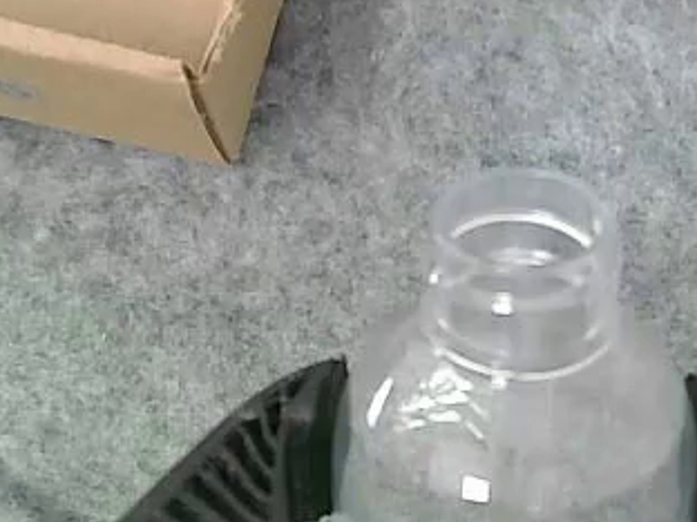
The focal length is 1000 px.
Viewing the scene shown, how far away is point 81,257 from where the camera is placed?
223 mm

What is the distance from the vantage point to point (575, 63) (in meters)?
0.23

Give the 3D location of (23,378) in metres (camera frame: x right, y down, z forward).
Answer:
(-0.064, 0.024, 0.218)

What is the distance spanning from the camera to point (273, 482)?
0.12 meters

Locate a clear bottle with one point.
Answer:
(519, 371)

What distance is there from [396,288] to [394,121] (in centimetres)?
3.9

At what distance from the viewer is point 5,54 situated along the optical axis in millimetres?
177

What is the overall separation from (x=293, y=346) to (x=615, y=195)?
0.08m

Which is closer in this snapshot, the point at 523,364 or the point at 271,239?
the point at 523,364

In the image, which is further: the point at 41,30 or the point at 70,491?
the point at 70,491

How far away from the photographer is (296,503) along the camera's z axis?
11.9 centimetres

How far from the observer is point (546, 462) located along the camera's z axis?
12.2 centimetres

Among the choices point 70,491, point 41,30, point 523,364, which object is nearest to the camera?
point 523,364

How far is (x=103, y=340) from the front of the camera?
8.62 inches

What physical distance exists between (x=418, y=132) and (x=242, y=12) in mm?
56

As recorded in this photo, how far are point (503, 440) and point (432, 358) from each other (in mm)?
14

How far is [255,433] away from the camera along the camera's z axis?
12.2 centimetres

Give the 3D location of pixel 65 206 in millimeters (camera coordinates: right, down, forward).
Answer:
(-59, -12, 227)
